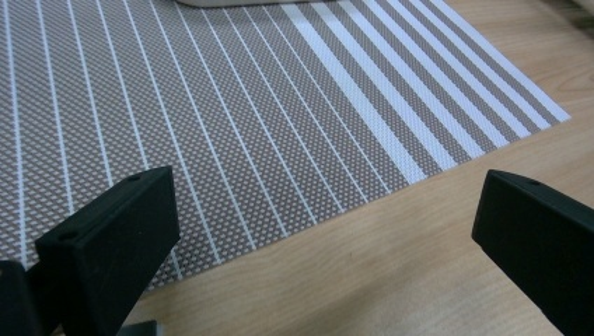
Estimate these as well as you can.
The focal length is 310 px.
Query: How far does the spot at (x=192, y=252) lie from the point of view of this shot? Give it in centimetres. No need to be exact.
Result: 10 cm
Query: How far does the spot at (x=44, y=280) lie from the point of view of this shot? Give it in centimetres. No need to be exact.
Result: 5 cm
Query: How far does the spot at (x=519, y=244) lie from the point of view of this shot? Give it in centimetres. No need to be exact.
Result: 8 cm
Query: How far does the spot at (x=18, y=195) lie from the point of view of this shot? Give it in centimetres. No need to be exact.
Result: 10 cm
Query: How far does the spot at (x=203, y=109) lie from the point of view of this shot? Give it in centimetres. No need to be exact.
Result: 14 cm
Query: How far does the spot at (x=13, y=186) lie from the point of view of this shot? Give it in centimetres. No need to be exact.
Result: 10 cm
